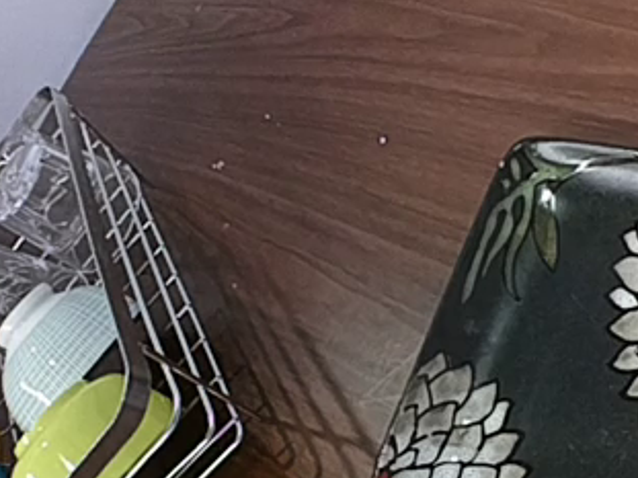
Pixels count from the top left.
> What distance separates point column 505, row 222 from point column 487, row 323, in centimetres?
4.7
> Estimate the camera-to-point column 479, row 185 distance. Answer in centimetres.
35.3
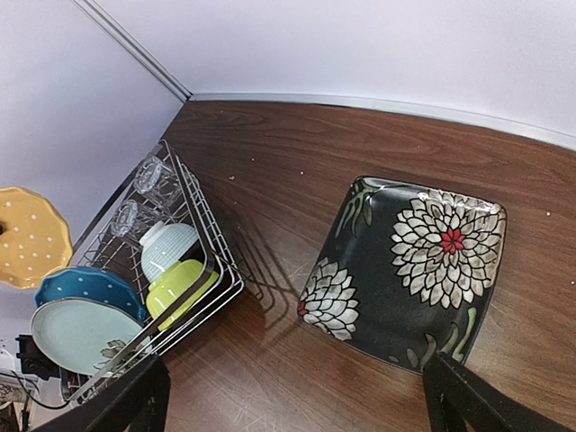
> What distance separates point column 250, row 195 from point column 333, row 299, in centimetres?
22.7
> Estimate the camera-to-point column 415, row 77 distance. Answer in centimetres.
37.4
